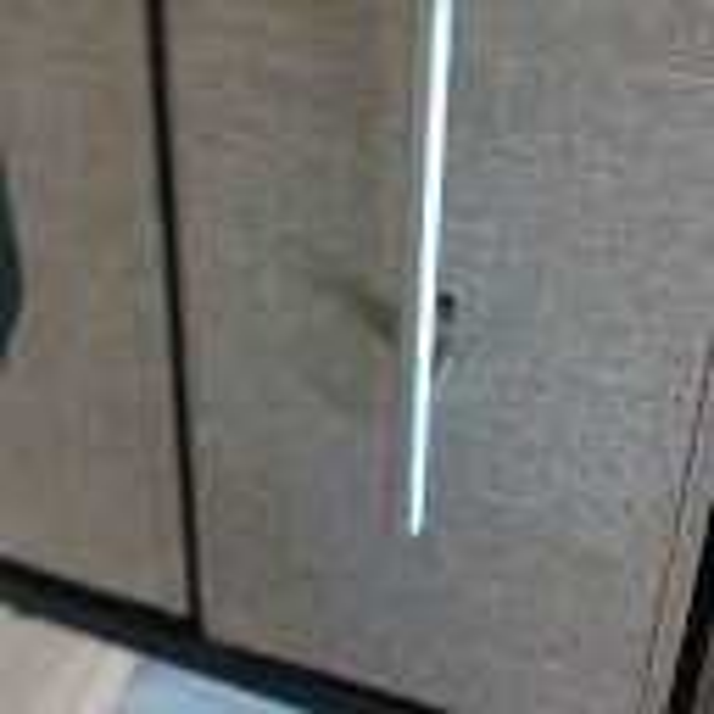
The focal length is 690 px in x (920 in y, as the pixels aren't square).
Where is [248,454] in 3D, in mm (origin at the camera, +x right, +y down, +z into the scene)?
(-50, 34, 312)

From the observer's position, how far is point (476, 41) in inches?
8.86

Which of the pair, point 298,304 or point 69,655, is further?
point 69,655

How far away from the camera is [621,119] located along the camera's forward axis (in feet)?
0.724

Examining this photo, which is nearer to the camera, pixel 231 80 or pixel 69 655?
pixel 231 80

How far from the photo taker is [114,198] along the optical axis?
0.292 meters

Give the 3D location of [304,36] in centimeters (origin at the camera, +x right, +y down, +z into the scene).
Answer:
(-1.9, -8.5, 24.5)

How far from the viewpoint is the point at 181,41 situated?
0.259m

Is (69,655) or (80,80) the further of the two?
(69,655)

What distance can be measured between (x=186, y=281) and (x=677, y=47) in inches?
7.64

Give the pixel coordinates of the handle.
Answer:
(426, 264)

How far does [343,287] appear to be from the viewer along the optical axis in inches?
10.74

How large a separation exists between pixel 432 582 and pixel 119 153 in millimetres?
190

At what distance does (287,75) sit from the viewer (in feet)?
0.826

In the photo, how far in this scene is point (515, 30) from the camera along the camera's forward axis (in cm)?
22.1

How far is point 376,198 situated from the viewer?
257mm

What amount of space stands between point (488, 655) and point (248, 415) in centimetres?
13.2

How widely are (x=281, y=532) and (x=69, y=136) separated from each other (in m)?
0.158
